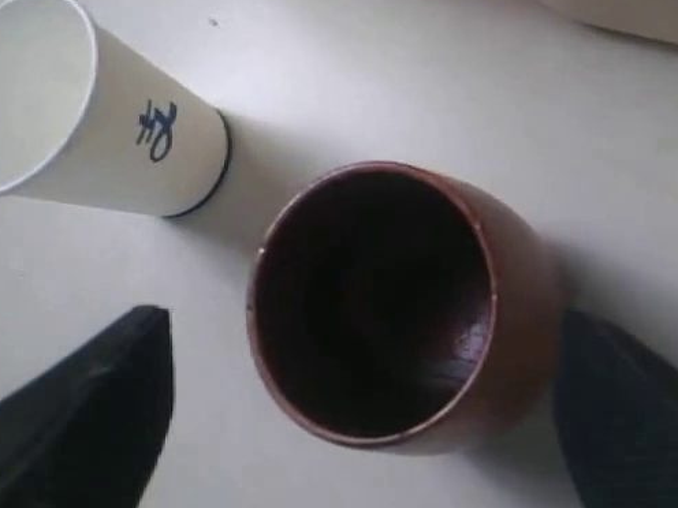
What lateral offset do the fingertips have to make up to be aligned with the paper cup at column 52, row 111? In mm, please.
126 mm to the left
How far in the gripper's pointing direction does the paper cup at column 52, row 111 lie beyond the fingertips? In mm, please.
164 mm
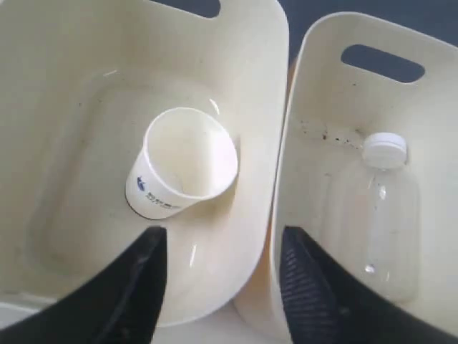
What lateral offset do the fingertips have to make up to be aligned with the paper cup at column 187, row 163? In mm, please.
31 mm to the left
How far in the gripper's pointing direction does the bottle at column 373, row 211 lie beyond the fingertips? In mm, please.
221 mm
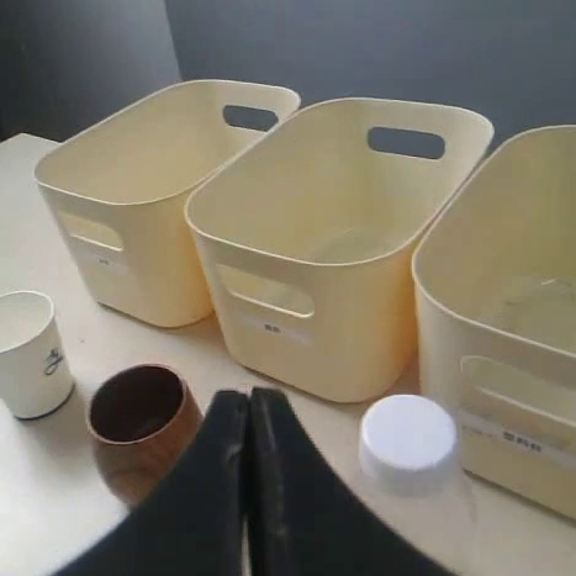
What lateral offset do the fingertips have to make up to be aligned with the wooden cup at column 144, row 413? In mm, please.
74 mm to the left
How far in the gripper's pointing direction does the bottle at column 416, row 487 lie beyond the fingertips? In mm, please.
95 mm
